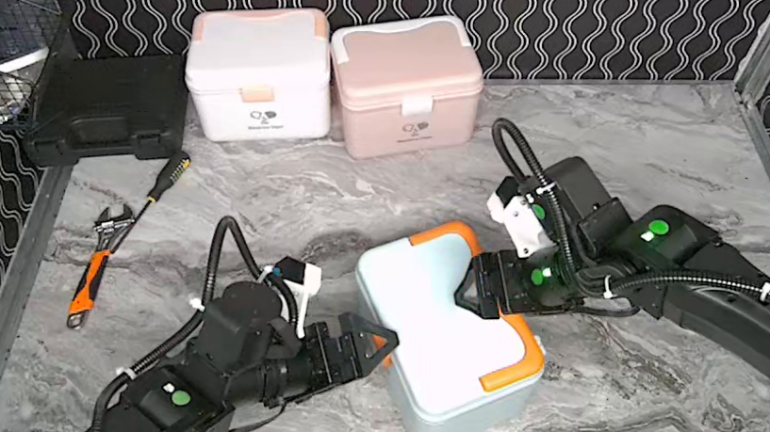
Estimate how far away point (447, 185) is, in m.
1.094
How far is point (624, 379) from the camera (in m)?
0.905
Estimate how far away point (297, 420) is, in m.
0.874
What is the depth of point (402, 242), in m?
0.852
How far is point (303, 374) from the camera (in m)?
0.705
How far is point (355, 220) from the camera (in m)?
1.058
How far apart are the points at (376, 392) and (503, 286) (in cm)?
28.8
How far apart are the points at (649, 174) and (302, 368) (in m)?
0.683
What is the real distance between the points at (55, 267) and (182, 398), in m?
0.491
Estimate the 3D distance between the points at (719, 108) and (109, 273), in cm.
101.5
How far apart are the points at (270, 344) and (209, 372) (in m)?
0.060
